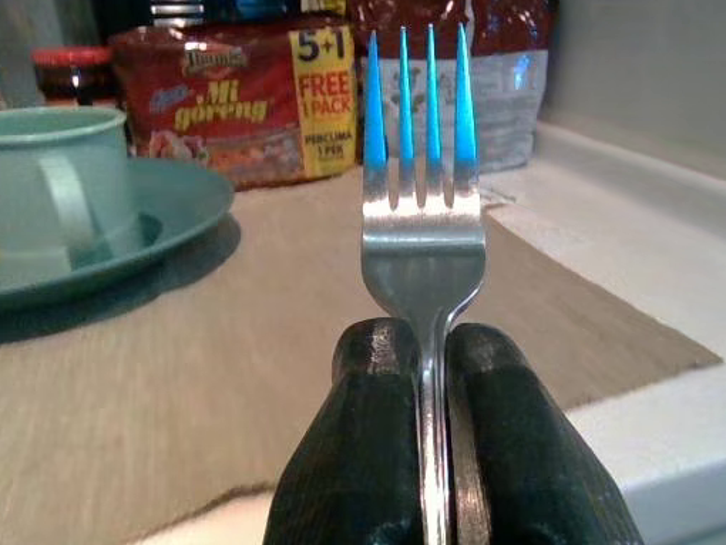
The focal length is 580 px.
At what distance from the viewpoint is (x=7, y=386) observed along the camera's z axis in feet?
0.794

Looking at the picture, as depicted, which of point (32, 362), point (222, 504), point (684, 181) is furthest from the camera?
point (684, 181)

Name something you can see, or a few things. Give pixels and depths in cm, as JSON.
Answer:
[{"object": "fork", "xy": [419, 222], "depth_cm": 12.7}]

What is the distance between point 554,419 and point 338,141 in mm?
433

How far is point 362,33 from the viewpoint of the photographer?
0.461m

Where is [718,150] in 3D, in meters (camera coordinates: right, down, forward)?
(0.222, -0.076, 0.355)

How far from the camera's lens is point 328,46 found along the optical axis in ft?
1.486

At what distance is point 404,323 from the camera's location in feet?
0.354

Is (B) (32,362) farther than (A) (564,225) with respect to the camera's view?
No

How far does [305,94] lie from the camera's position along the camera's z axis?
46.1cm

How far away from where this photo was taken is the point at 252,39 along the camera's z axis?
1.446 ft

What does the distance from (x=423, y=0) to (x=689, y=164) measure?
23.2 cm

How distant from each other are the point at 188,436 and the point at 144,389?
0.126 ft

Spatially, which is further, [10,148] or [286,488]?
[10,148]

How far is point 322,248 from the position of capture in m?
0.365

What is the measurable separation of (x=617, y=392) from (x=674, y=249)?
0.168 meters

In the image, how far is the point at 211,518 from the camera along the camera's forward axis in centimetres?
18.0

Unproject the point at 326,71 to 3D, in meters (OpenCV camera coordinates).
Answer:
(-0.028, -0.157, 0.460)
